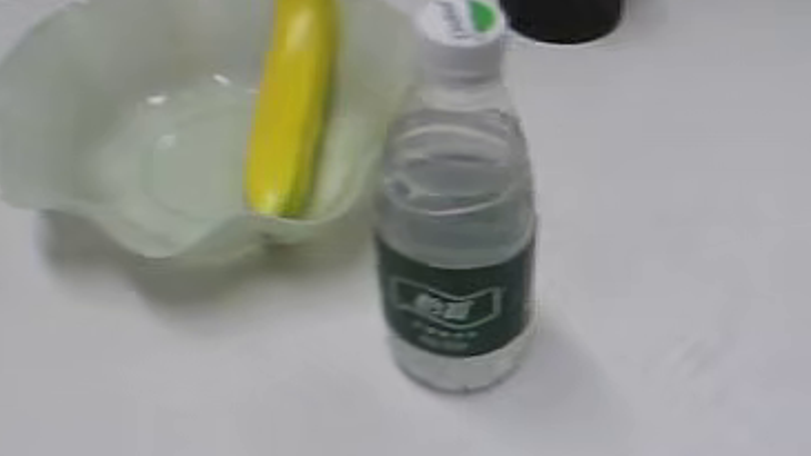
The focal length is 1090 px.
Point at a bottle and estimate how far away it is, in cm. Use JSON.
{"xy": [458, 201], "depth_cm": 38.7}
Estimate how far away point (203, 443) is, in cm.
43.9
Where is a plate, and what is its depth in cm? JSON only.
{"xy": [67, 125], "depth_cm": 53.6}
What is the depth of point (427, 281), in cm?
41.3
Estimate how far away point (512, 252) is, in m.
0.41
